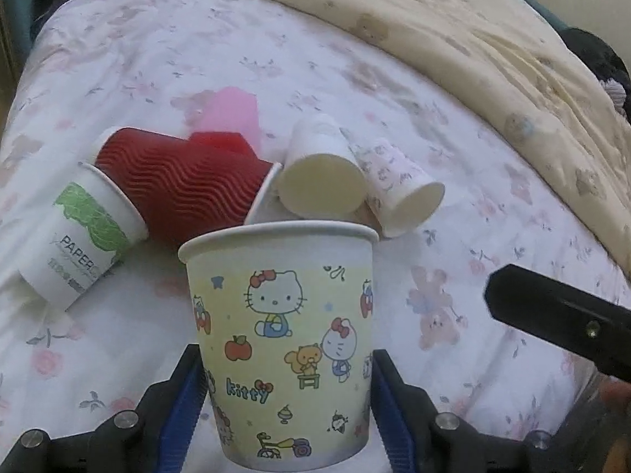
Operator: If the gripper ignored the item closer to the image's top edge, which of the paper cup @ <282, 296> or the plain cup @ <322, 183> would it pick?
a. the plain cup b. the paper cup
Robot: b
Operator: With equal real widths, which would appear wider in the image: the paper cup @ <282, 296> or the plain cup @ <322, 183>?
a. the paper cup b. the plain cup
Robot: a
